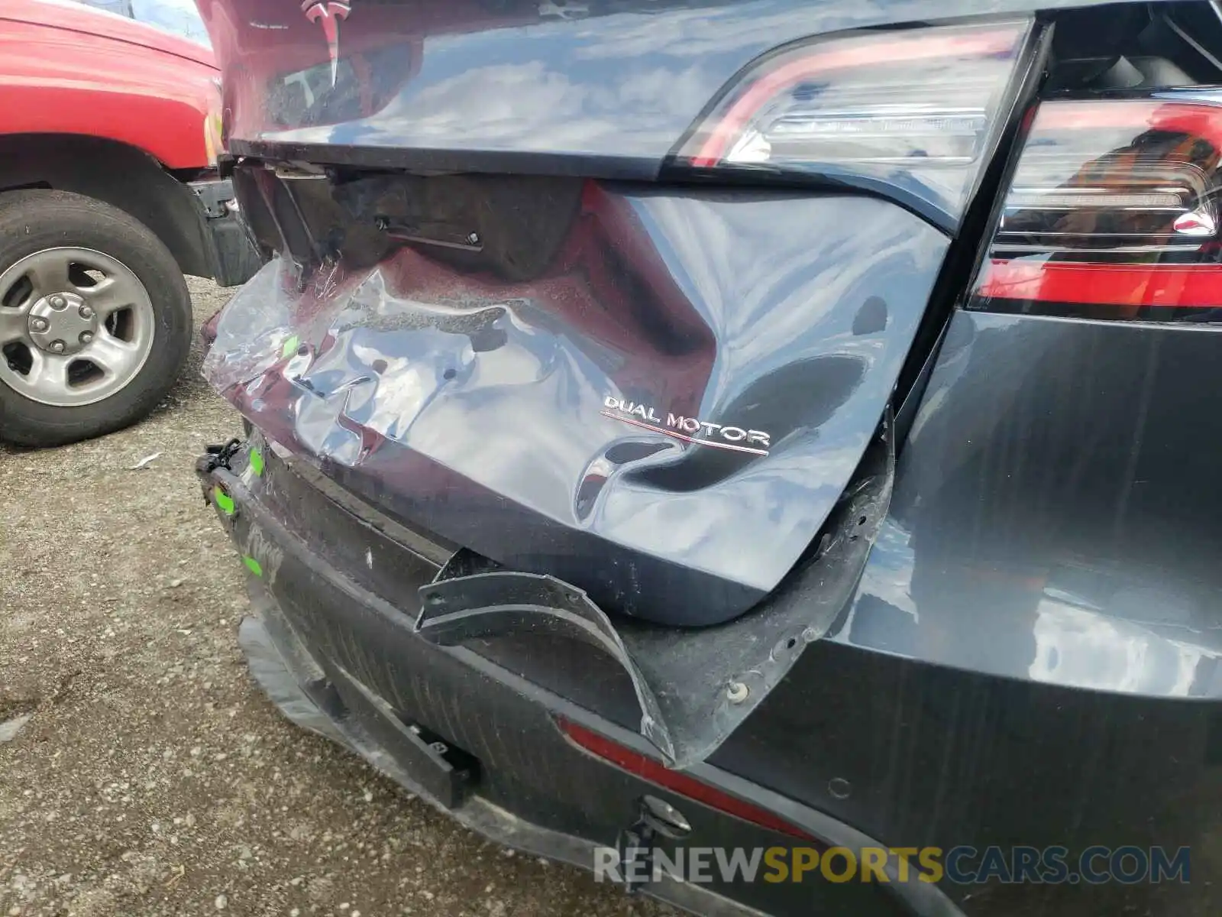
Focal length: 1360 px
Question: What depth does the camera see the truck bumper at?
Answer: 3.92 metres

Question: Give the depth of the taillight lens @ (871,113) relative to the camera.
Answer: 1.32 metres

